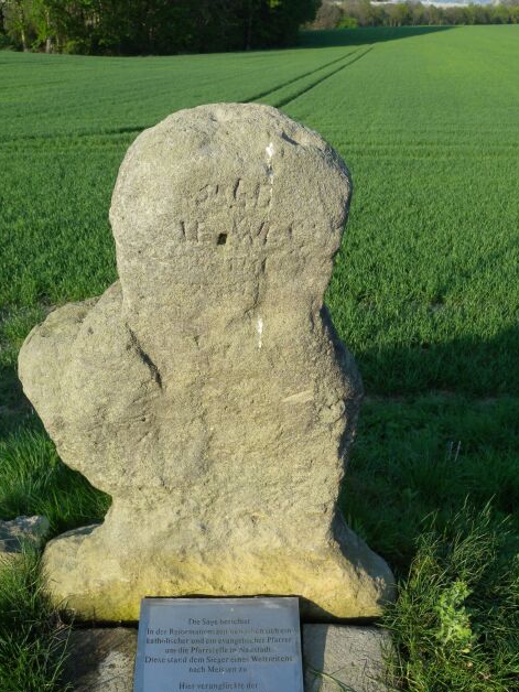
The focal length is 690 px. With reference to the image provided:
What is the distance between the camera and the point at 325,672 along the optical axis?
2743 mm

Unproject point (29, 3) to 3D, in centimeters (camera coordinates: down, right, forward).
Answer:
(-2381, -1604, 4847)

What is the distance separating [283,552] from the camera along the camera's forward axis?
298cm

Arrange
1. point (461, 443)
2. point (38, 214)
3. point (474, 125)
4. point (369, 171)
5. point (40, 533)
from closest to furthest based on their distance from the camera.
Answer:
point (40, 533)
point (461, 443)
point (38, 214)
point (369, 171)
point (474, 125)

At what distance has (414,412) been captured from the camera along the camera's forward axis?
5.32m

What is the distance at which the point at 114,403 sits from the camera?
267 cm

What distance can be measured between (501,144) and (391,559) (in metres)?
17.6

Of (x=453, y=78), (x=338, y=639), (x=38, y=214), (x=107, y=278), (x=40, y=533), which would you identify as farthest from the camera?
(x=453, y=78)

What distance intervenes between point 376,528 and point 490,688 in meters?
1.11

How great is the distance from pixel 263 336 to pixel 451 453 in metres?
2.71

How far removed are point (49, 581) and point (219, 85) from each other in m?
30.4

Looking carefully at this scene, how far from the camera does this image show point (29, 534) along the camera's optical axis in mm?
3414

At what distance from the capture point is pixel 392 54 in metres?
52.8

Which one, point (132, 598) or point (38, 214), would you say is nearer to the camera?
point (132, 598)

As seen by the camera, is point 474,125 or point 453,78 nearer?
point 474,125

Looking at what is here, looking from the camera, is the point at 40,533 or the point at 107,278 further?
the point at 107,278

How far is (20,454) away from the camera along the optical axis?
405 centimetres

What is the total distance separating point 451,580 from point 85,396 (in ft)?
6.10

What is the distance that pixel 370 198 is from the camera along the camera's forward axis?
12298mm

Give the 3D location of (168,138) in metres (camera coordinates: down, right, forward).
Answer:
(-0.69, -0.30, 2.29)

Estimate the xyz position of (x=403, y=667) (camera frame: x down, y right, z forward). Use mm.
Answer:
(1301, 585, 2761)

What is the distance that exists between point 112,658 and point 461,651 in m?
1.41

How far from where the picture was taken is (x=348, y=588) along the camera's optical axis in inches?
118
